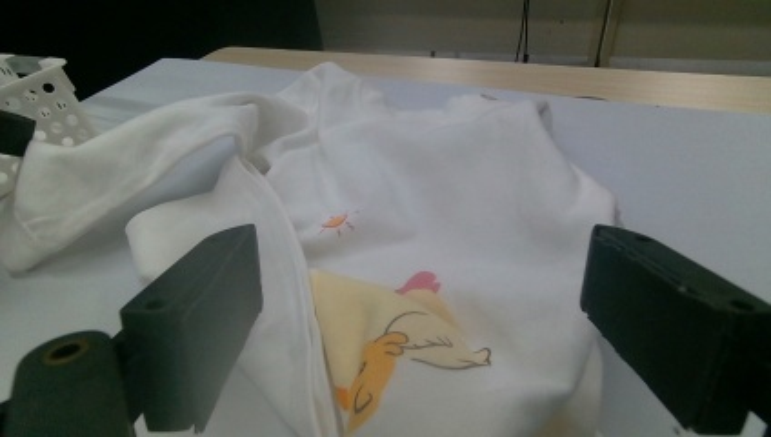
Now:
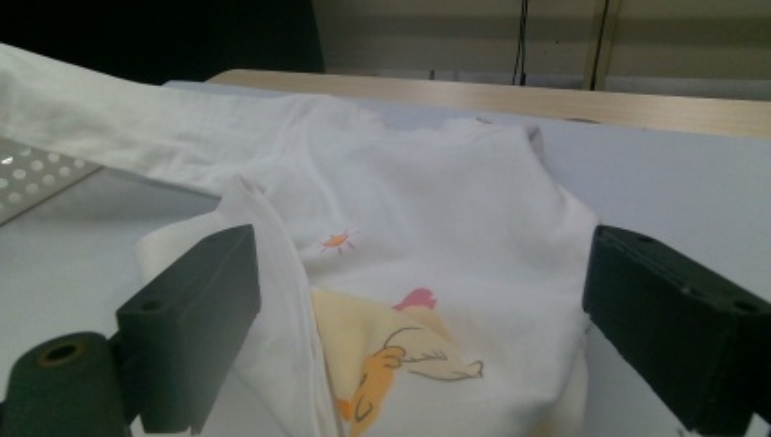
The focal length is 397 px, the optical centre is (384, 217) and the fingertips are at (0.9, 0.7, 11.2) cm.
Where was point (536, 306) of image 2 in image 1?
[548, 290]
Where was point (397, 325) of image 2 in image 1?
[399, 309]
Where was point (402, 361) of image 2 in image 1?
[405, 348]
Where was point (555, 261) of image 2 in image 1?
[567, 242]
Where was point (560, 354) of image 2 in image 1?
[575, 340]
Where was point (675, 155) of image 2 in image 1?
[687, 132]
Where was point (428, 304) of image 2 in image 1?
[431, 288]
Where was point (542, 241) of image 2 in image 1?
[554, 221]
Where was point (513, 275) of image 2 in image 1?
[522, 258]
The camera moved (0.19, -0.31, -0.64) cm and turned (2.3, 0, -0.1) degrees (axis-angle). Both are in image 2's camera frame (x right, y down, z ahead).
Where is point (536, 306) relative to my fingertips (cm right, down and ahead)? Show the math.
In image 1: (548, 290)
Lens distortion: small, but there's too little parallax to triangulate reliably
Depth by eye ≈ 13.6 cm
Right of the camera = (x − centre x) × depth / focal length = (536 − 384) × 13.6 / 397 = 5.2 cm
Down from the camera = (y − centre y) × depth / focal length = (306 − 217) × 13.6 / 397 = 3.0 cm
Offset = (right, down, depth) − fingertips = (5.2, 3.0, 13.6) − (0.9, 0.7, 11.2) = (4.3, 2.3, 2.4) cm
Between the fingers? no
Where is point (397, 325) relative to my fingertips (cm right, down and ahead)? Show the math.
In image 1: (399, 309)
Lens distortion: small
With the camera's turn undone = (399, 309) rotated by (-2.3, 0, 0.1) degrees = (399, 326)
Disparity in x = 399 − 397 = 2 px, too small to triangulate
Depth by eye ≈ 14.6 cm
Right of the camera = (x − centre x) × depth / focal length = (397 − 384) × 14.6 / 397 = 0.5 cm
Down from the camera = (y − centre y) × depth / focal length = (325 − 217) × 14.6 / 397 = 4.0 cm
Offset = (right, down, depth) − fingertips = (0.5, 4.0, 14.6) − (0.9, 0.7, 11.2) = (-0.4, 3.3, 3.4) cm
Between the fingers? no
